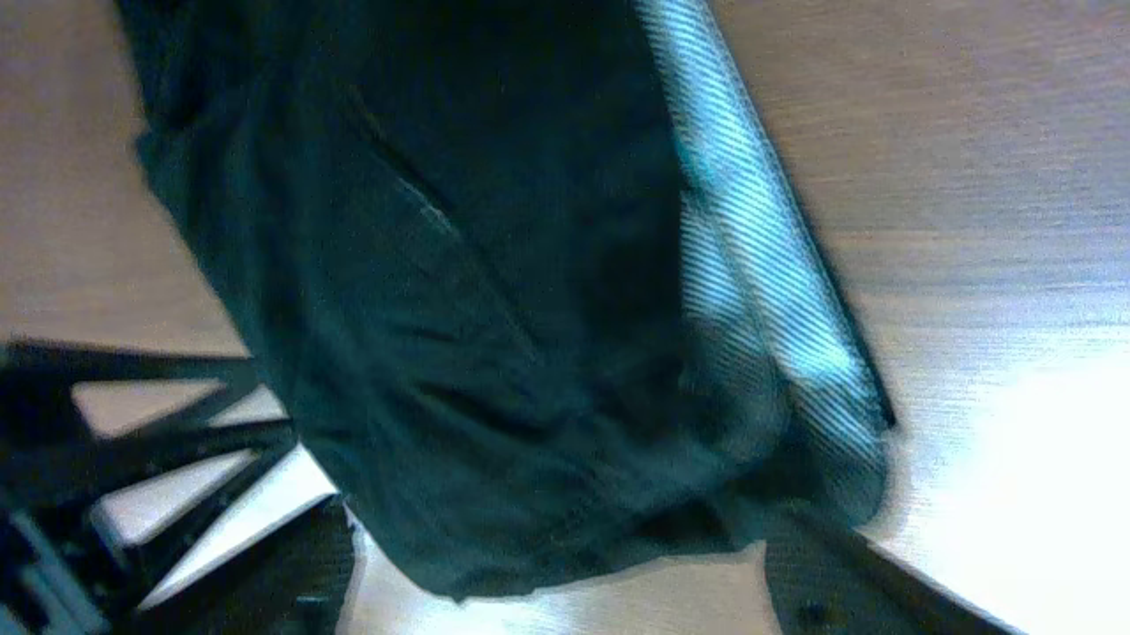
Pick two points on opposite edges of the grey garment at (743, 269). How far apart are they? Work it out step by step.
True size ≈ 16.6 cm
Edge pixels: (665, 96), (857, 521)
Size in the image = √((857 - 665)² + (521 - 96)²) = 466 px
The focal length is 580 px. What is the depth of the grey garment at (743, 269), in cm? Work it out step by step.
Depth = focal length × true size / size in the image = 580 × 16.6 / 466 = 20.7 cm
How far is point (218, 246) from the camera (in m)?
0.285
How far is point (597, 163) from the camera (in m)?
0.203
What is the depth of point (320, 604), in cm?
8.2
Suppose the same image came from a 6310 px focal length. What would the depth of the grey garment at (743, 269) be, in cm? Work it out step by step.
Depth = focal length × true size / size in the image = 6310 × 16.6 / 466 = 224.8 cm
